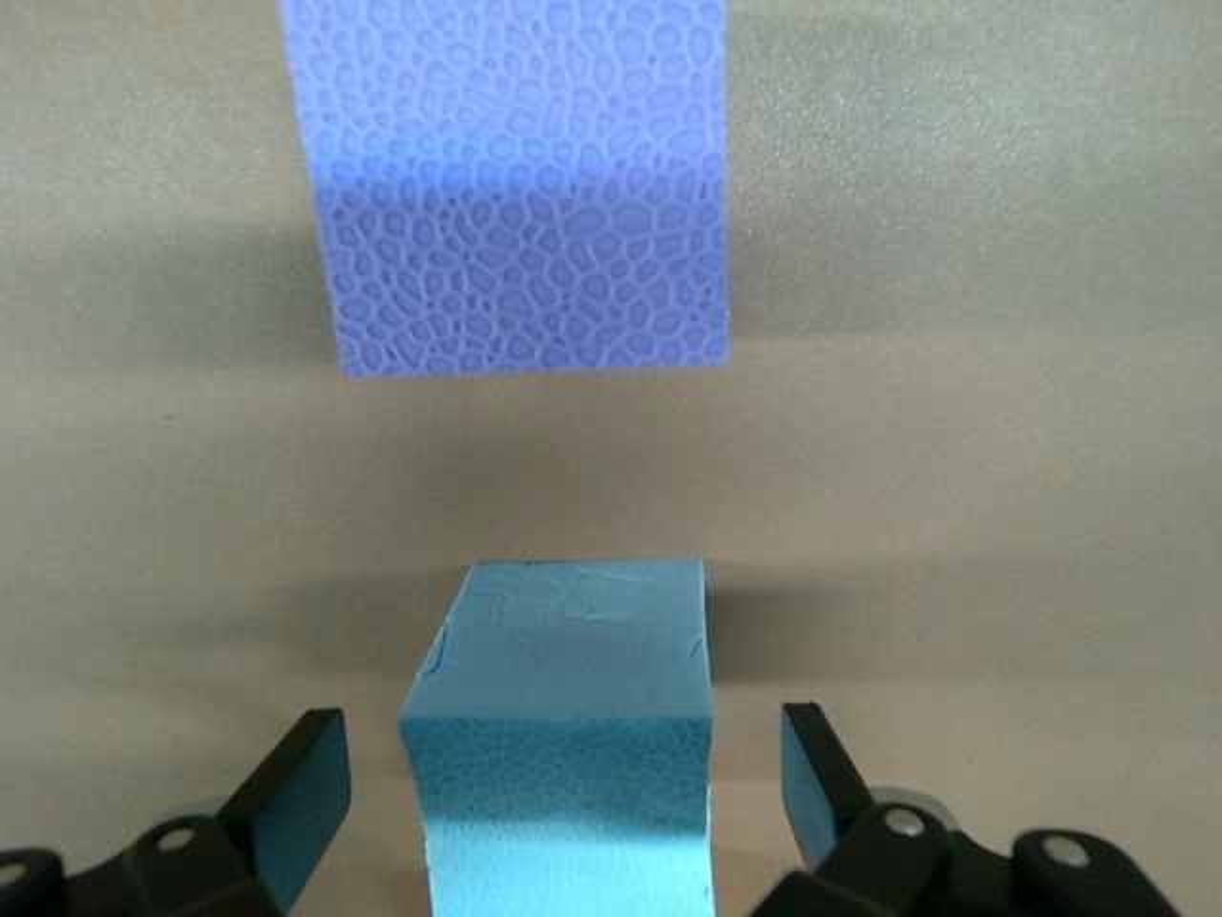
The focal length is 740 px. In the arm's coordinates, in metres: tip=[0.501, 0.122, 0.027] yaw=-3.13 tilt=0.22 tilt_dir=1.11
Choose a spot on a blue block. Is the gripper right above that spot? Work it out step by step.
Blue block: at (566, 744)
Spot straight below the gripper: (566, 730)
Offset right in the picture ≈ 0.004 m
Offset up in the picture ≈ 0.019 m
Picture right, in the arm's axes = (cos(yaw), sin(yaw)) = (cos(-3.13), sin(-3.13)) = (-1.000, -0.012)
Picture up, in the arm's axes = (-sin(yaw), cos(yaw)) = (0.012, -1.000)
Move = offset right · picture right + offset up · picture up = 0.004 · (-1.000, -0.012) + 0.019 · (0.012, -1.000) = (-0.004, -0.019) m
Target = tip + move = (0.501, 0.122) + (-0.004, -0.019) = (0.497, 0.103) m
Distance to move = √((-0.004)² + (-0.019)²) = 0.019 m
Lined up (within 0.02 m)? 0.019 < 0.02, so yes
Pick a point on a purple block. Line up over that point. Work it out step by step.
Purple block: at (518, 180)
Spot straight below the gripper: (566, 730)
Offset right in the picture ≈ 0.003 m
Offset up in the picture ≈ 0.113 m
Picture right, in the arm's axes = (cos(yaw), sin(yaw)) = (cos(-3.13), sin(-3.13)) = (-1.000, -0.012)
Picture up, in the arm's axes = (-sin(yaw), cos(yaw)) = (0.012, -1.000)
Move = offset right · picture right + offset up · picture up = 0.003 · (-1.000, -0.012) + 0.113 · (0.012, -1.000) = (-0.002, -0.113) m
Target = tip + move = (0.501, 0.122) + (-0.002, -0.113) = (0.499, 0.009) m
Distance to move = √((-0.002)² + (-0.113)²) = 0.113 m
Lined up to begin with (within 0.02 m)? 0.113 ≥ 0.02, so no
